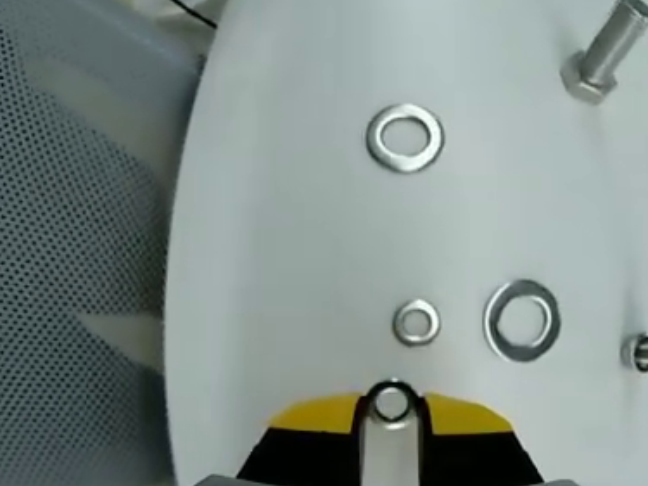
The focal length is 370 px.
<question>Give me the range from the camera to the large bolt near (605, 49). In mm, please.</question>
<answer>About 119 millimeters.</answer>
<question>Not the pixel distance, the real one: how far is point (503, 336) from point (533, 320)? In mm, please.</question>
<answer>About 15 millimeters apart.</answer>
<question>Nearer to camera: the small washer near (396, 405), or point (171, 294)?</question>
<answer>The small washer near (396, 405), it seems.</answer>
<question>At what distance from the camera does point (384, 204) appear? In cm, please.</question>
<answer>About 15.8 centimeters.</answer>
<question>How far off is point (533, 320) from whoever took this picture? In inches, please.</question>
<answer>Somewhere near 5.3 inches.</answer>
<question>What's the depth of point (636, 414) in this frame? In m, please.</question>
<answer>0.111 meters from the camera.</answer>
